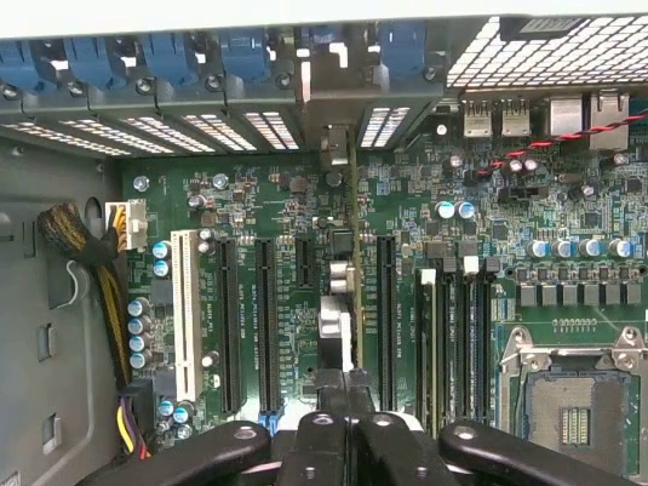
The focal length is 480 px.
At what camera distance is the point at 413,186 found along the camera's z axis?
243mm

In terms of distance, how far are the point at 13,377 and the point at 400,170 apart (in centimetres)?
19.0

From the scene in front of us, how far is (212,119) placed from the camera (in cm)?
15.8

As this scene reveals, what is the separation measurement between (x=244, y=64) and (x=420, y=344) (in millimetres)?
172

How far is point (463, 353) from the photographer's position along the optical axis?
24.5 cm

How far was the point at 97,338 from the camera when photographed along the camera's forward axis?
23.5 centimetres

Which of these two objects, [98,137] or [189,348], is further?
[189,348]

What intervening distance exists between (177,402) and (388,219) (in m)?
0.15

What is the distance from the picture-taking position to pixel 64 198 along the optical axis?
20.8 cm

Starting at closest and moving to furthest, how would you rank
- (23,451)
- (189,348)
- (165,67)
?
(165,67) < (23,451) < (189,348)

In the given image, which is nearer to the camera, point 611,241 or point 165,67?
point 165,67

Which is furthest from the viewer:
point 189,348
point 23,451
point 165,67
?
point 189,348

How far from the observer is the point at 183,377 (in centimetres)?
24.0

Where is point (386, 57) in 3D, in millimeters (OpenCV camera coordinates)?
(16, -48, 123)

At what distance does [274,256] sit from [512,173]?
0.13 meters

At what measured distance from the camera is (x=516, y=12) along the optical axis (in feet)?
0.30

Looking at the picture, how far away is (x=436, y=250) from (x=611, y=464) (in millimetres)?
143

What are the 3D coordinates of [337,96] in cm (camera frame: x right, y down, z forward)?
(0.4, -4.1, 13.3)

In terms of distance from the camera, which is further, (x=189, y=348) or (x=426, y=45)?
(x=189, y=348)

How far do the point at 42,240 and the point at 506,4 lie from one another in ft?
0.61

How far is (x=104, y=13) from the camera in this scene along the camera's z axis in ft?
0.31

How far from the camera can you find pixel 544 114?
0.22m

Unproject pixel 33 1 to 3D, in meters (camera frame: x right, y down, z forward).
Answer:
(-0.059, -0.049, 0.094)
